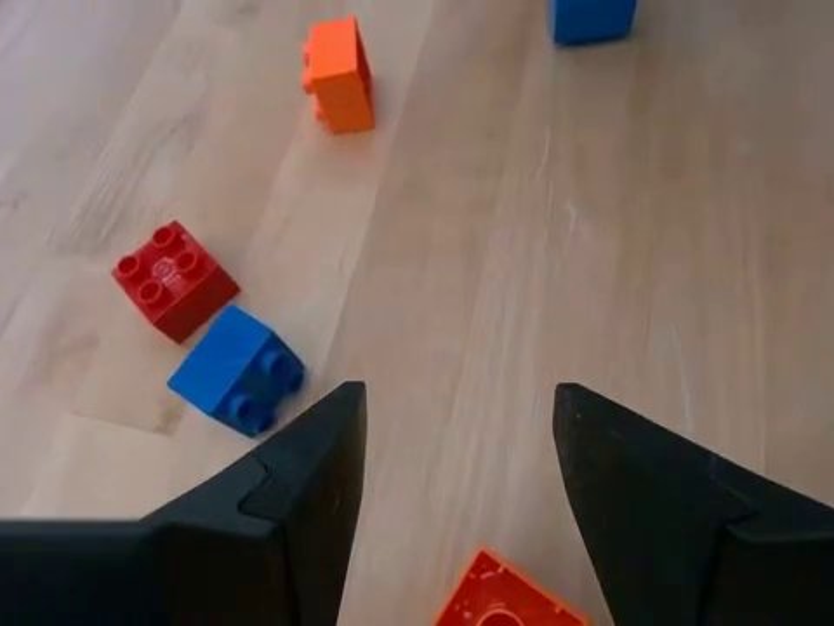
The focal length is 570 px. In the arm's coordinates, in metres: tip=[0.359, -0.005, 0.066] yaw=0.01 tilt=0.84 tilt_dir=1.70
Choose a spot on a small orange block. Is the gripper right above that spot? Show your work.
Small orange block: at (497, 599)
Where the gripper would land: (471, 490)
Error right in the image ≈ 0.006 m
Error up in the image ≈ -0.031 m
Image right, in the arm's axes = (cos(yaw), sin(yaw)) = (cos(0.01), sin(0.01)) = (1.000, 0.010)
Image up, in the arm's axes = (-sin(yaw), cos(yaw)) = (-0.010, 1.000)
Move = error right × image right + error up × image up = 0.006 × (1.000, 0.010) + (-0.031) × (-0.010, 1.000) = (0.006, -0.031) m
New position = tip + move = (0.359, -0.005) + (0.006, -0.031) = (0.365, -0.036) m
Length of the move = √(0.006² + (-0.031)²) = 0.032 m
Lined up (within 0.02 m)? 0.032 ≥ 0.02, so no
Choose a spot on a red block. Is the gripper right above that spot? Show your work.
Red block: at (172, 279)
Where the gripper would land: (471, 490)
Error right in the image ≈ -0.102 m
Error up in the image ≈ 0.073 m
Image right, in the arm's axes = (cos(yaw), sin(yaw)) = (cos(0.01), sin(0.01)) = (1.000, 0.010)
Image up, in the arm's axes = (-sin(yaw), cos(yaw)) = (-0.010, 1.000)
Move = error right × image right + error up × image up = -0.102 × (1.000, 0.010) + 0.073 × (-0.010, 1.000) = (-0.103, 0.072) m
New position = tip + move = (0.359, -0.005) + (-0.103, 0.072) = (0.256, 0.067) m
Length of the move = √((-0.103)² + 0.072²) = 0.126 m
Lined up (within 0.02 m)? 0.126 ≥ 0.02, so no
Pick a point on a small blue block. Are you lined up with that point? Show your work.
Small blue block: at (242, 371)
Where the gripper would land: (471, 490)
Error right in the image ≈ -0.066 m
Error up in the image ≈ 0.031 m
Image right, in the arm's axes = (cos(yaw), sin(yaw)) = (cos(0.01), sin(0.01)) = (1.000, 0.010)
Image up, in the arm's axes = (-sin(yaw), cos(yaw)) = (-0.010, 1.000)
Move = error right × image right + error up × image up = -0.066 × (1.000, 0.010) + 0.031 × (-0.010, 1.000) = (-0.066, 0.030) m
New position = tip + move = (0.359, -0.005) + (-0.066, 0.030) = (0.293, 0.025) m
Length of the move = √((-0.066)² + 0.030²) = 0.072 m
Lined up (within 0.02 m)? 0.072 ≥ 0.02, so no
